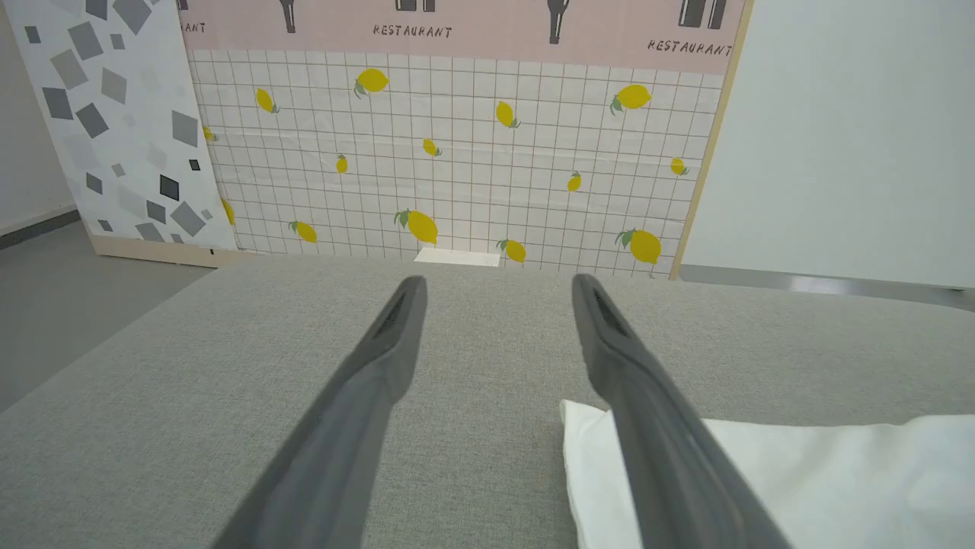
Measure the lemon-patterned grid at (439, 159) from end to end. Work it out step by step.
Actual size ≈ 124.6 cm
Endpoints: (210, 145), (696, 176)
Size in the image = √((696 - 210)² + (176 - 145)²) = 487 px
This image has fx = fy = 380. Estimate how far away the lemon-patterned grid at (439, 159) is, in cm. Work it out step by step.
Distance from the camera = focal length × actual size / size in the image = 380 × 124.6 / 487 = 97.2 cm
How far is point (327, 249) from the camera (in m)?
1.096
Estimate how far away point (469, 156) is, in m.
0.927
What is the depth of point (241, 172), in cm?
101.6
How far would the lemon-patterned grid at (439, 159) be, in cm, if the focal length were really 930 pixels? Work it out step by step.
Distance from the camera = focal length × actual size / size in the image = 930 × 124.6 / 487 = 237.9 cm
